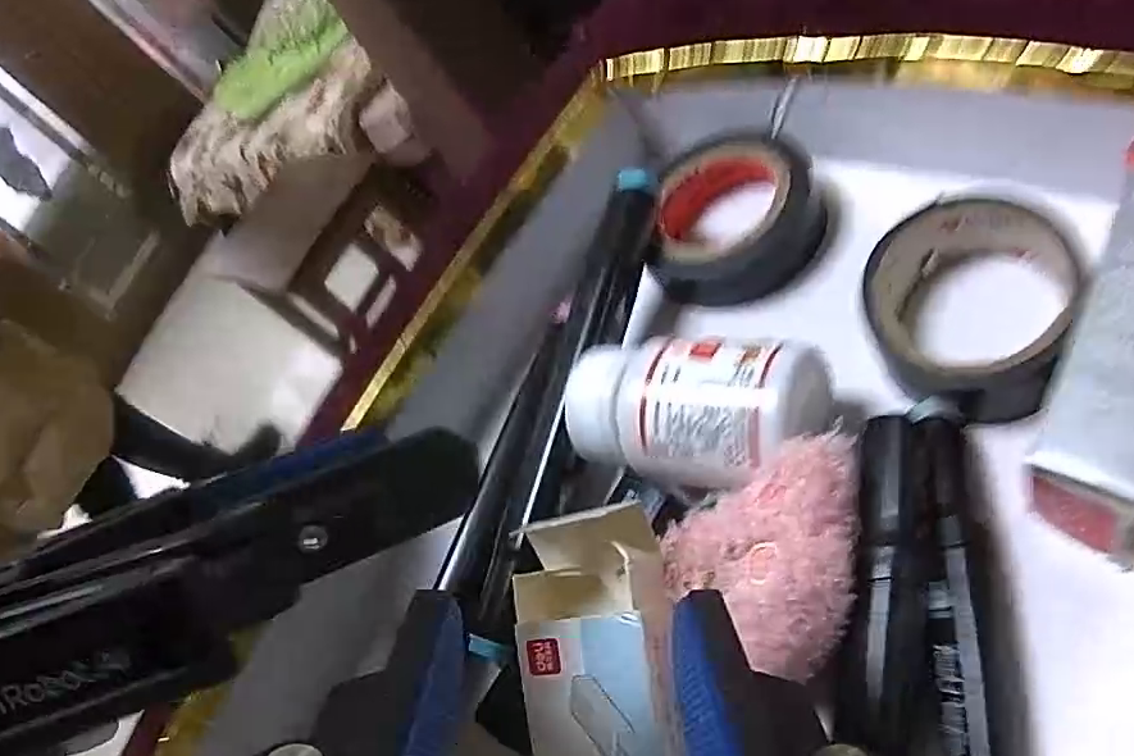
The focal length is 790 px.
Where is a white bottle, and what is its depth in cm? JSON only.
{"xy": [705, 409], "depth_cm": 16.4}
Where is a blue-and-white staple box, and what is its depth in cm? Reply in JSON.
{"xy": [602, 704], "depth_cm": 14.8}
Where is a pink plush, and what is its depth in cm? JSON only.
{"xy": [782, 563], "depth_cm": 14.1}
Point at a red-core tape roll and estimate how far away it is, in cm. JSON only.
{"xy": [737, 223], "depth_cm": 21.7}
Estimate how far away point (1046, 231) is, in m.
0.152
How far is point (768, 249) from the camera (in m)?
0.202
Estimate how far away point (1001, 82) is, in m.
0.160
